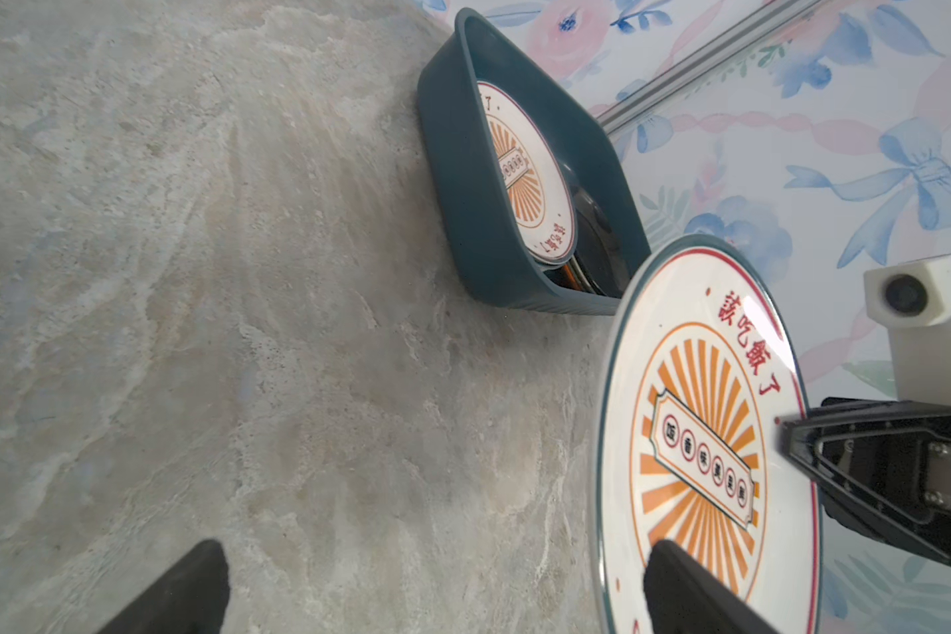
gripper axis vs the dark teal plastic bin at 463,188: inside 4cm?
yes

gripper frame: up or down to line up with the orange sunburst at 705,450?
down

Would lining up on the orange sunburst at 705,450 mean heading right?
yes

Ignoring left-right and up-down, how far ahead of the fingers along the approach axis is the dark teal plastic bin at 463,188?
roughly 0.284m

